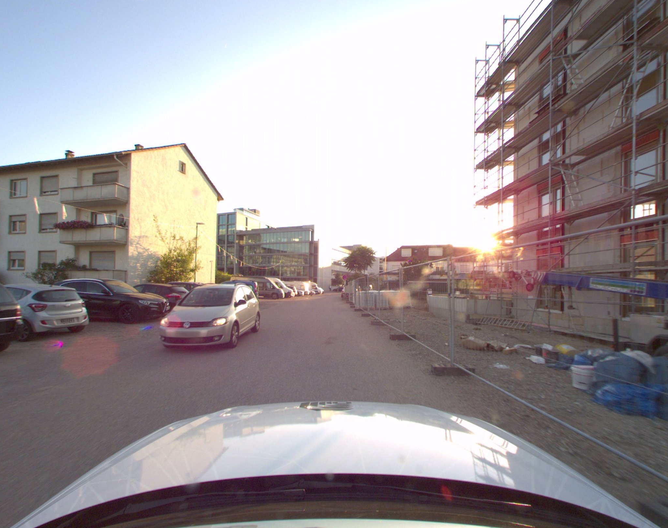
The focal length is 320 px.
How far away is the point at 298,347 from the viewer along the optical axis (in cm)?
767

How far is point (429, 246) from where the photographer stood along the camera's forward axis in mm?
54761

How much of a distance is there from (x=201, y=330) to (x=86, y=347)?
304 centimetres

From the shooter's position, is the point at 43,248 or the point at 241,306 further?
the point at 43,248

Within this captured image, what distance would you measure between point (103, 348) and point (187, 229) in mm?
20795

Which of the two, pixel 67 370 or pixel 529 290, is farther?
pixel 529 290

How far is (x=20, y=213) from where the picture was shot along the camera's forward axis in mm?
23334

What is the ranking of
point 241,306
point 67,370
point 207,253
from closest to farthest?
1. point 67,370
2. point 241,306
3. point 207,253

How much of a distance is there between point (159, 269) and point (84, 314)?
48.3 ft

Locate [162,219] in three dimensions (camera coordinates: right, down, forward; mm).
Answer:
(-13041, -3260, 23688)

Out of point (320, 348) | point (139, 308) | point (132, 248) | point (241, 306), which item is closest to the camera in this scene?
point (320, 348)

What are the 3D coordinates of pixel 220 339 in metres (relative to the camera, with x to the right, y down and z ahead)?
(-2.70, 1.79, 7.33)

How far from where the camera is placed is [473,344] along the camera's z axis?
23.7ft

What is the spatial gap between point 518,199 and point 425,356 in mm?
12789

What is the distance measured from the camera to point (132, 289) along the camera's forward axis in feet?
41.9

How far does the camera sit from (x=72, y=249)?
71.6 ft

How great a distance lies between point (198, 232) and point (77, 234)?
348 inches

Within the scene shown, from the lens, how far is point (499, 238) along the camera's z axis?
54.5 ft

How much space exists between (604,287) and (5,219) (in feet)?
117

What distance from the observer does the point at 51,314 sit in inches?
335

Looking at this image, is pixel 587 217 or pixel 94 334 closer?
pixel 94 334

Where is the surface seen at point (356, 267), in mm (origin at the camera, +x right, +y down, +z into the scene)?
(2672, 482, 39134)

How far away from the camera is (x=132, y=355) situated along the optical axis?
22.0 feet
